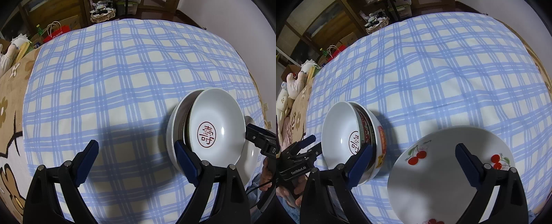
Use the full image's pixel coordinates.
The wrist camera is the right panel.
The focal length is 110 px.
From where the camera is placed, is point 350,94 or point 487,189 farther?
point 350,94

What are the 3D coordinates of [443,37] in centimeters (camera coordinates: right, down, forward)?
(7.3, -19.0, 20.3)

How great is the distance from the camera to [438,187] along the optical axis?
0.130 meters

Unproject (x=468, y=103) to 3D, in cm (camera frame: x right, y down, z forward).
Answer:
(8.4, -1.7, 14.7)

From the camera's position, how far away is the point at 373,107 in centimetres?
19.4

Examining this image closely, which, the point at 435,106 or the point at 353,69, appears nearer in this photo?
the point at 435,106

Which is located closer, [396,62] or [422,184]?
[422,184]

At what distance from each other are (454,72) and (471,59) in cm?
5.7

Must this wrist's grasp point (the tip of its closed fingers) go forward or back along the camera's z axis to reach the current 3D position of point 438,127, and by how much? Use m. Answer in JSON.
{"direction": "forward", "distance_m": 0.026}

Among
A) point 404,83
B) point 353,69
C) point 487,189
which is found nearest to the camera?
point 487,189

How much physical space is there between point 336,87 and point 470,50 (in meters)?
0.373

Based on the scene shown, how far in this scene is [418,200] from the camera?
13.0cm

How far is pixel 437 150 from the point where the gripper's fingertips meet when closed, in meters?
0.034

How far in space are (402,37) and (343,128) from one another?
0.886ft

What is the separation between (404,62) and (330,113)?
170 millimetres

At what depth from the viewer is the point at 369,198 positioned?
0.154m

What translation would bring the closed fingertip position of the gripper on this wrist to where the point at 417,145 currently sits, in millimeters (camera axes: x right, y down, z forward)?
(4, 3, 0)

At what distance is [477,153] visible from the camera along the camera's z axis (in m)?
0.122

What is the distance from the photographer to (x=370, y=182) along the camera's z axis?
0.162 meters

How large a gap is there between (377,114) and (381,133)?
5.9 centimetres

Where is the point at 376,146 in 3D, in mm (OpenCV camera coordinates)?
(-45, 38, 118)

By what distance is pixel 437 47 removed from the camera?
197mm

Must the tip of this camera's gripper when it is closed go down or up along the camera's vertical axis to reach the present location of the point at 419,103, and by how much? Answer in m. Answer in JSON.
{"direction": "up", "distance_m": 0.054}

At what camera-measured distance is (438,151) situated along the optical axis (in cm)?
13.6

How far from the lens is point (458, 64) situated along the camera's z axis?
17.0 centimetres

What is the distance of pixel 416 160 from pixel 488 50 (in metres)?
0.261

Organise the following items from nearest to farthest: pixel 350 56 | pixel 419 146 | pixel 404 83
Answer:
pixel 419 146 → pixel 404 83 → pixel 350 56
